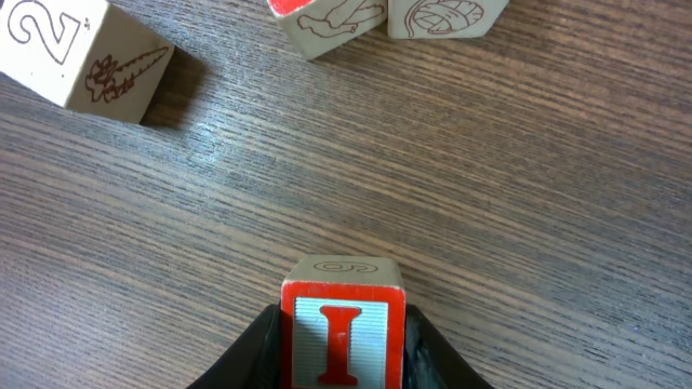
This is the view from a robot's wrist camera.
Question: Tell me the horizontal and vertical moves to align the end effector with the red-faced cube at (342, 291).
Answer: Shift 0.0 cm right and 1.6 cm up.

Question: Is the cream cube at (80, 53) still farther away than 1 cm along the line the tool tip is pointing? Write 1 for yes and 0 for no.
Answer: 1

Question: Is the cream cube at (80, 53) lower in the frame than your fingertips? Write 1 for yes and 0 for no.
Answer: 0.

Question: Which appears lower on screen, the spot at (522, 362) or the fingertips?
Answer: In the image, the spot at (522, 362) appears lower than the fingertips.

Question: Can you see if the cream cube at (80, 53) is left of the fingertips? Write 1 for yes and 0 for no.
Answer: 1

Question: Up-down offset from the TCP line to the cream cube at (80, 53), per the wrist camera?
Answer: Target offset 6.7 cm up.

